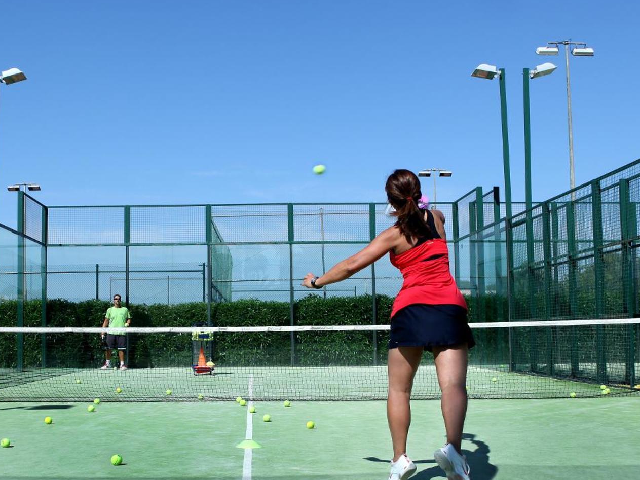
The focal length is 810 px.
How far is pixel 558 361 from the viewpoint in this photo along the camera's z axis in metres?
14.5

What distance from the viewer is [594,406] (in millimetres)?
9719

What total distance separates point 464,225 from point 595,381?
7327mm

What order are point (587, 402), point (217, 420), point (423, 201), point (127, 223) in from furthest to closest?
point (127, 223), point (587, 402), point (217, 420), point (423, 201)

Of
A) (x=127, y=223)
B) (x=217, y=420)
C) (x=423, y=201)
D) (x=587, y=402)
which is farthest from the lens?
(x=127, y=223)

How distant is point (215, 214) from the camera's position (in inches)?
779

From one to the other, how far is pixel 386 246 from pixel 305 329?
5.99m

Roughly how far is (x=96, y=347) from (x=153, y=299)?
182 centimetres

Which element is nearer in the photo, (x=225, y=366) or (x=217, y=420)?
(x=217, y=420)

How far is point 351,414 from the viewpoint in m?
8.89

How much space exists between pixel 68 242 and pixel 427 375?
30.1 feet

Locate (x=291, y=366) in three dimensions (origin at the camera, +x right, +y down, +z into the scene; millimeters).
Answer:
(-681, 3022, 19318)

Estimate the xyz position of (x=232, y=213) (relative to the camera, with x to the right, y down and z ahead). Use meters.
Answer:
(-2.14, -0.66, 19.76)

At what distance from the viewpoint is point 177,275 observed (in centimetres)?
1981

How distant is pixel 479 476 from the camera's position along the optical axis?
525 cm

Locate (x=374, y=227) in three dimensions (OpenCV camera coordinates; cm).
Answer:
(135, -30, 2022)

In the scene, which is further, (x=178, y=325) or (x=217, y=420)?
(x=178, y=325)

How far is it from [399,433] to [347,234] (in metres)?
15.4

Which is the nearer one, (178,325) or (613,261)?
(613,261)

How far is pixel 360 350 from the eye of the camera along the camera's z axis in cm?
1971

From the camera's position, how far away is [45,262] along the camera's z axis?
19.4 meters

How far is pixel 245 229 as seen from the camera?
65.6ft

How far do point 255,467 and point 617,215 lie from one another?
8669mm
